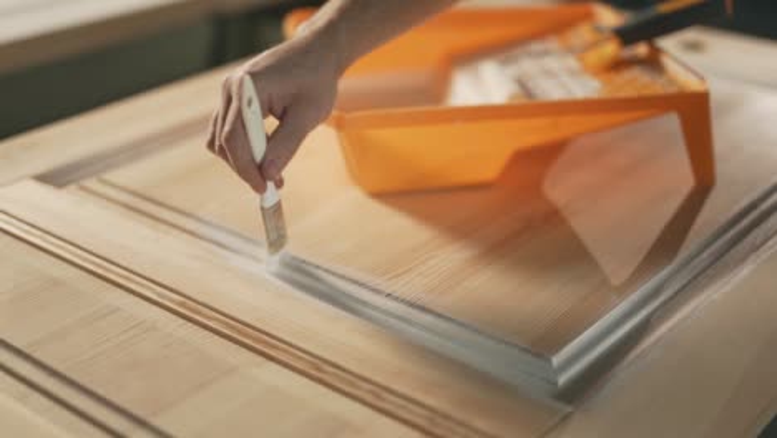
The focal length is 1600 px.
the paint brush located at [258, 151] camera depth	156 centimeters
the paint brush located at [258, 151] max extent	18 centimeters
